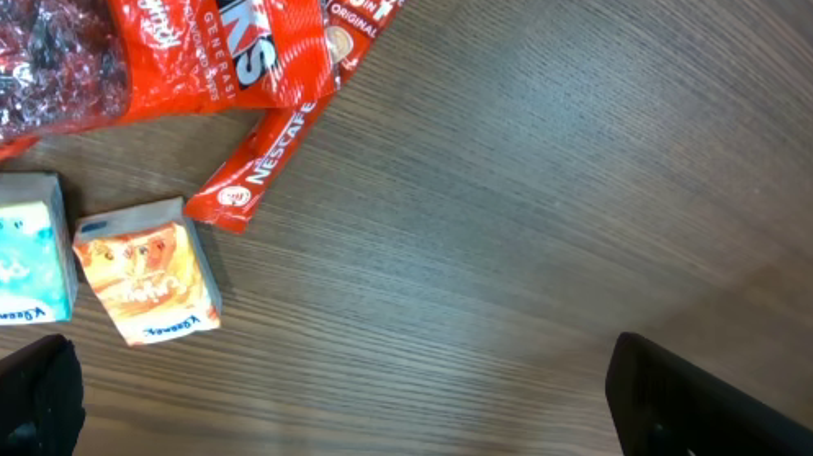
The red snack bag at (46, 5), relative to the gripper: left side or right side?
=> left
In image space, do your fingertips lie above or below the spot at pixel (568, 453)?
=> above
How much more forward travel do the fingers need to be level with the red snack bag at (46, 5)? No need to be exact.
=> about 10 centimetres
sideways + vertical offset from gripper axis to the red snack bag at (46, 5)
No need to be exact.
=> 9 centimetres left, 5 centimetres up
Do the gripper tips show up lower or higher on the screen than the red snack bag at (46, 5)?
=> lower
